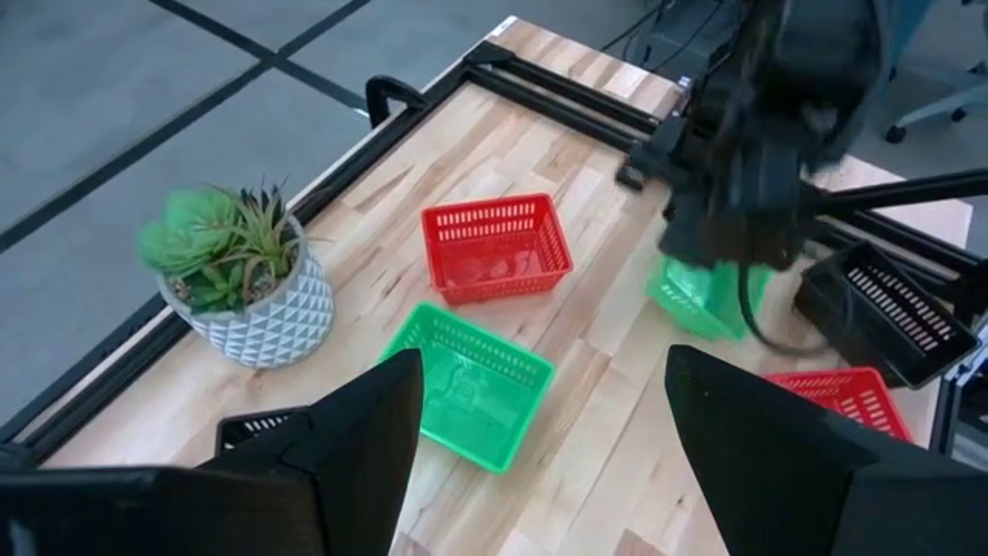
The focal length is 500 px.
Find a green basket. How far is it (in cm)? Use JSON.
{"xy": [488, 379], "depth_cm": 52.9}
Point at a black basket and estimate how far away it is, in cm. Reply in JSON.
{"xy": [906, 339], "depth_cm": 56.6}
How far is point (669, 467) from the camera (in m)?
0.495
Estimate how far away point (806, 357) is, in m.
0.563
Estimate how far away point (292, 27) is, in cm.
235.0
